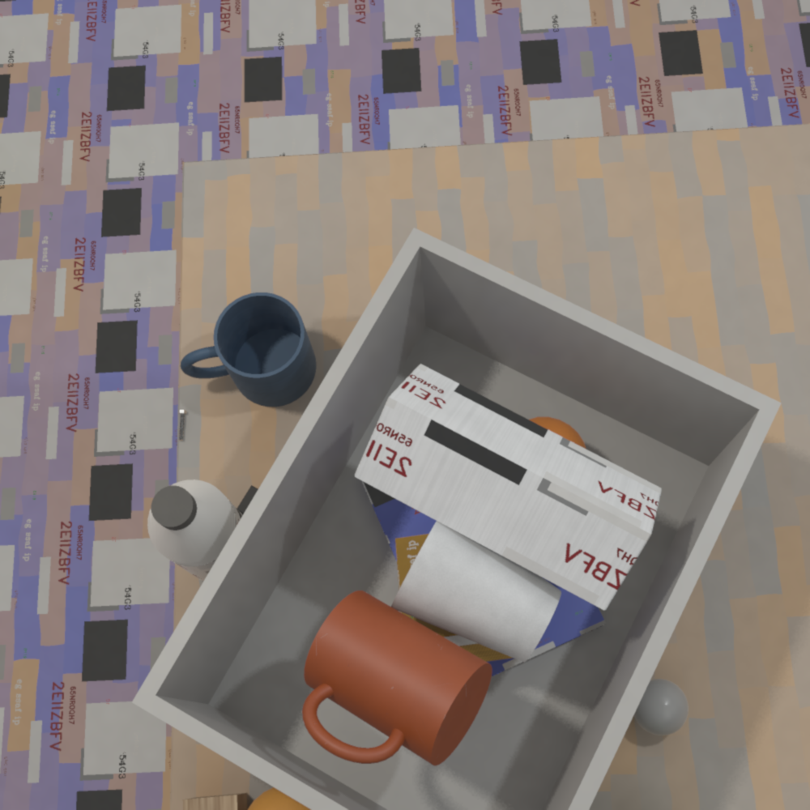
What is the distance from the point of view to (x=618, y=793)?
876 millimetres

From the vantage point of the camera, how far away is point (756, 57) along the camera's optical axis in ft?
6.935

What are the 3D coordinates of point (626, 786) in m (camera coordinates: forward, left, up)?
(0.877, -0.176, -0.304)

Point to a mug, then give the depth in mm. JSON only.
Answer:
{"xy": [259, 348], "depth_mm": 998}

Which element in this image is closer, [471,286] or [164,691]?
[164,691]

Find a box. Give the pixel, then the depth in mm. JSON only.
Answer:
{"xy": [510, 485], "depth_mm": 744}

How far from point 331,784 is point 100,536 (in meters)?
1.170

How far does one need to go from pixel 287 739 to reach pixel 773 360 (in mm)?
531

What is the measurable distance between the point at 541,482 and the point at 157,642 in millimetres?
1258

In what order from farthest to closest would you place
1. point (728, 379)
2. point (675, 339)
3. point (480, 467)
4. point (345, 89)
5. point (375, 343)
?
1. point (345, 89)
2. point (675, 339)
3. point (375, 343)
4. point (728, 379)
5. point (480, 467)

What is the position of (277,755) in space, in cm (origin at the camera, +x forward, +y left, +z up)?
(81.2, 9.4, -25.8)

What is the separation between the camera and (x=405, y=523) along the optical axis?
3.064 feet

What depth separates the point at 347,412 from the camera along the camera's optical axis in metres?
0.877

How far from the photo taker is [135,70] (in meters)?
2.169

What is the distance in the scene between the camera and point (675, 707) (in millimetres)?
853

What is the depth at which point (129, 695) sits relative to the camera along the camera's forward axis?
181.3cm

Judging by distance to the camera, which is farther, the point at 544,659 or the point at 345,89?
the point at 345,89

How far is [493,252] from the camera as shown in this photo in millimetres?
1020

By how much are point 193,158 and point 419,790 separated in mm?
1510
